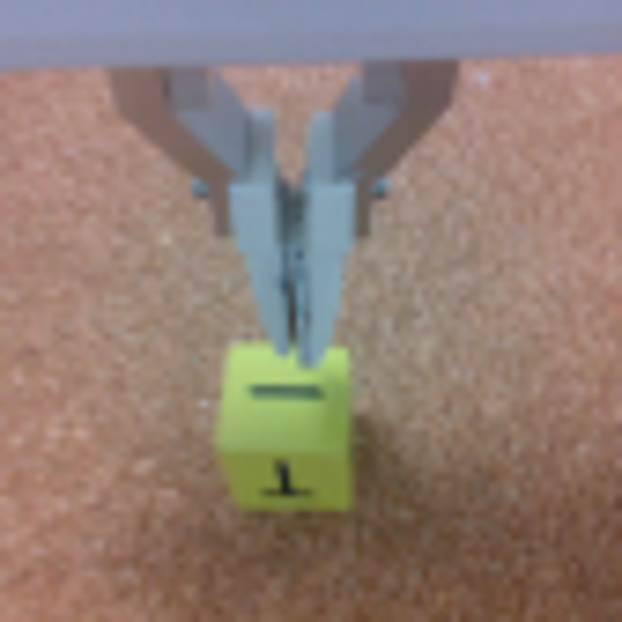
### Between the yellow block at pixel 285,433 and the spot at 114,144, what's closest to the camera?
the yellow block at pixel 285,433

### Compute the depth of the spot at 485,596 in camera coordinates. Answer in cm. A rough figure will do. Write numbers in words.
twenty-one centimetres

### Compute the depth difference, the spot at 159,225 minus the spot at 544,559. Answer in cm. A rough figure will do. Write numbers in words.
nine centimetres

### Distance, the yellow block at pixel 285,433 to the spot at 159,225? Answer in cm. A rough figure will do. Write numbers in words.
thirteen centimetres

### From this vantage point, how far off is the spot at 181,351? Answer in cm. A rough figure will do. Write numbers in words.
twenty-seven centimetres

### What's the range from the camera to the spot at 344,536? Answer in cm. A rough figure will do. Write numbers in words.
twenty-two centimetres

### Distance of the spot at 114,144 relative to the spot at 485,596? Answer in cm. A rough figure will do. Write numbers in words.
twenty-four centimetres

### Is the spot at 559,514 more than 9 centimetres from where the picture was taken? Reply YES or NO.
YES

